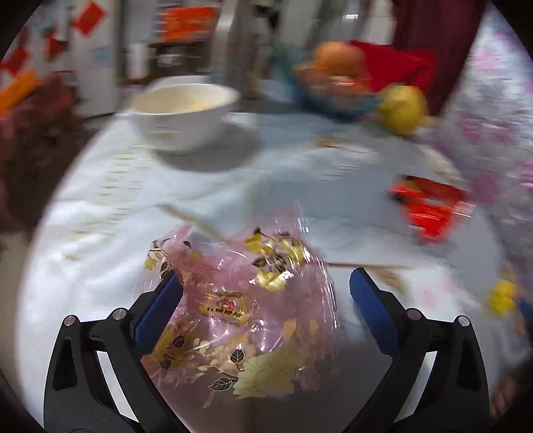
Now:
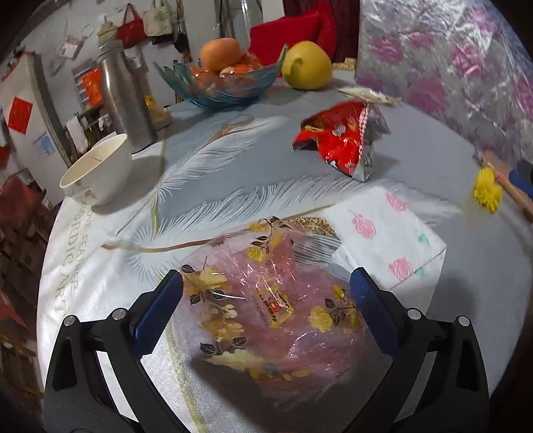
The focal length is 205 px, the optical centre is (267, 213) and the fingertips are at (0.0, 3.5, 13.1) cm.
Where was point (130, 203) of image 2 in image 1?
[208, 169]
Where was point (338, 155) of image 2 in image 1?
[423, 223]
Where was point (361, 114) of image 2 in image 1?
[457, 203]
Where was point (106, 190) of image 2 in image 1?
[188, 142]
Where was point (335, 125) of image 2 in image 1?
[430, 195]
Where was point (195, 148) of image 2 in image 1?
[296, 144]
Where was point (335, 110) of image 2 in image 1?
[437, 185]
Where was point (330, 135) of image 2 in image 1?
[422, 201]
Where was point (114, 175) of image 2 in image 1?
[204, 130]
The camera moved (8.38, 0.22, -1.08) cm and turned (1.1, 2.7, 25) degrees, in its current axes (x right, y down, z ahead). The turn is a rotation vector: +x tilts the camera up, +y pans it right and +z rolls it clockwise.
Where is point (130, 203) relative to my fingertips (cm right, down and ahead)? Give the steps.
Match in image 1: (208, 169)
Lens distortion: too large to triangulate
Estimated depth ≈ 19.8 cm
Right of the camera ≈ -15.8 cm
Down from the camera ≈ -1.2 cm
Offset = (right, down, depth) − fingertips = (-15.8, -1.2, 19.8) − (0.0, 3.5, 13.1) = (-15.8, -4.7, 6.7) cm
Between the fingers? no
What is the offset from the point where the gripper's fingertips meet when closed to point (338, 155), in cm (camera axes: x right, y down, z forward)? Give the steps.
Match in image 1: (423, 223)
Lens distortion: too large to triangulate
Estimated depth ≈ 19.5 cm
Right of the camera ≈ 7.2 cm
Down from the camera ≈ -6.0 cm
Offset = (right, down, depth) − fingertips = (7.2, -6.0, 19.5) − (0.0, 3.5, 13.1) = (7.2, -9.5, 6.4) cm
Between the fingers? no
